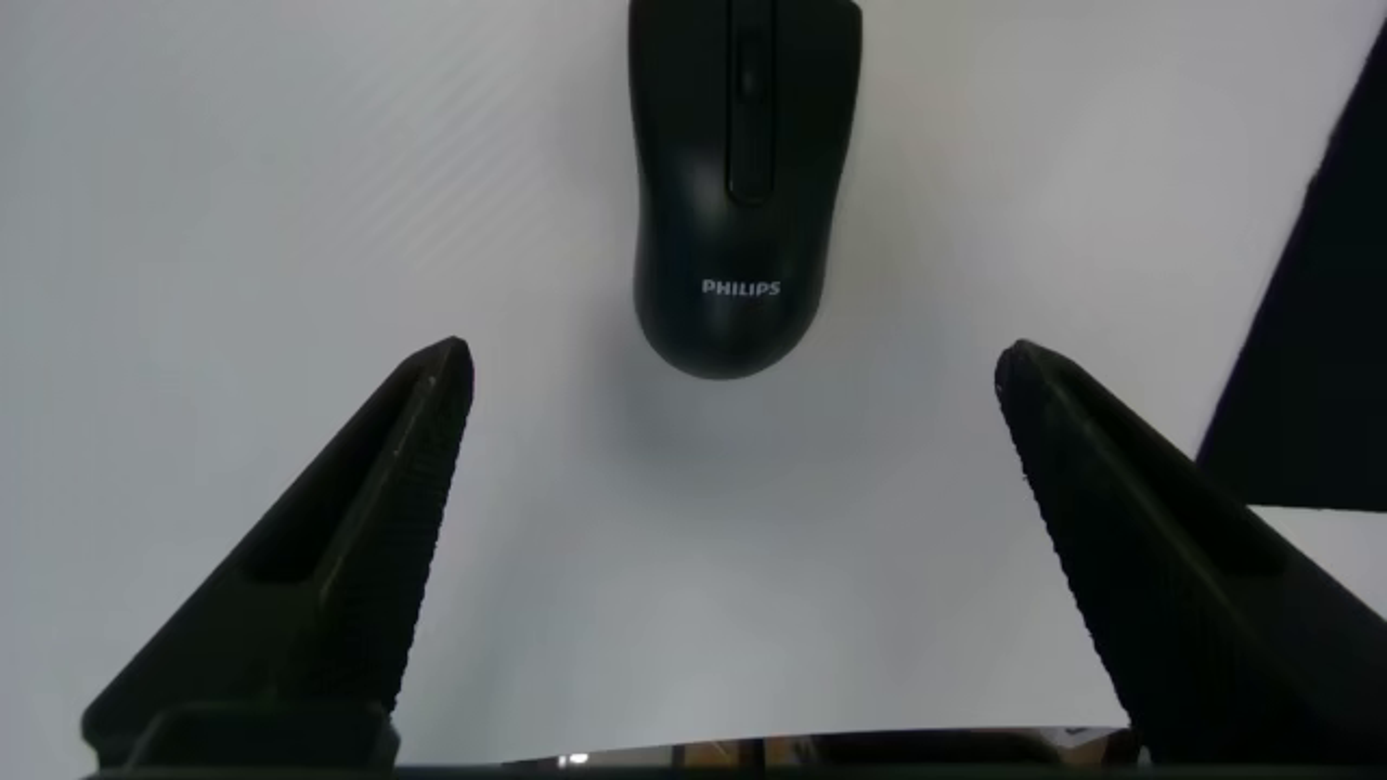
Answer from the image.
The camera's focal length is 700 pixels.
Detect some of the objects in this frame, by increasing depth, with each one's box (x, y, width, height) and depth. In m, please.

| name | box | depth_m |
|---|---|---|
| black computer mouse | [628, 0, 235, 379] | 0.167 |
| black mouse pad | [1198, 32, 189, 479] | 0.247 |

